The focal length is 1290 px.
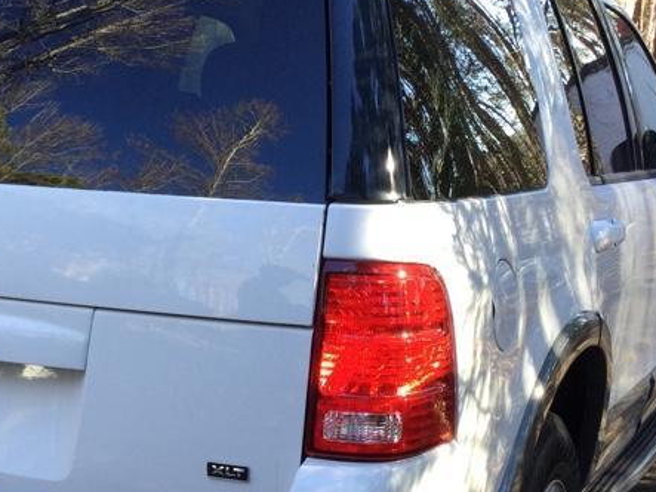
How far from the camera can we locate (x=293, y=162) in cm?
250

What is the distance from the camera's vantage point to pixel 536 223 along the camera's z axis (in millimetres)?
3168

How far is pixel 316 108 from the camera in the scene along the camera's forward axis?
254 cm

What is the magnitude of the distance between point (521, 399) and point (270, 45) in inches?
38.0

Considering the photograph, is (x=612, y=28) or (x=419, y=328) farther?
(x=612, y=28)

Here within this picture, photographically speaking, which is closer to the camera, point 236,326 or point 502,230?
point 236,326

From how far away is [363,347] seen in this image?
2416mm

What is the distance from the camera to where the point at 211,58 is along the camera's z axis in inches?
104

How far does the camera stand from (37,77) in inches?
106

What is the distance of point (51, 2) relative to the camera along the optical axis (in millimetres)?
2774

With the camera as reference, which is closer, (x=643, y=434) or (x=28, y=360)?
(x=28, y=360)

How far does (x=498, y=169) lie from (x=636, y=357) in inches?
56.4

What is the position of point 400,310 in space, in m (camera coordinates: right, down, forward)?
(0.14, 0.12, 2.45)

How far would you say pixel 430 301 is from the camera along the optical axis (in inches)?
98.5

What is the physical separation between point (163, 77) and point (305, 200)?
44 cm

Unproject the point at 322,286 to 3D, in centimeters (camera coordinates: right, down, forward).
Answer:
(-1, 8, 241)

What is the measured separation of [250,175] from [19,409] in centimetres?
67

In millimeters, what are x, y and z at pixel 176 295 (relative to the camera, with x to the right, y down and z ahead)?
(-288, 94, 2448)

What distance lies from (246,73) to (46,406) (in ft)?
2.57

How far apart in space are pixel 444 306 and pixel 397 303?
5.2 inches

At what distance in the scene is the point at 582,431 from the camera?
146 inches

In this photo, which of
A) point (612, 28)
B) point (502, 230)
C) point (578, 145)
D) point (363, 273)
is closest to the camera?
point (363, 273)

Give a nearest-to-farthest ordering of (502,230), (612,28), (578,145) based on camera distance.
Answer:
(502,230) → (578,145) → (612,28)
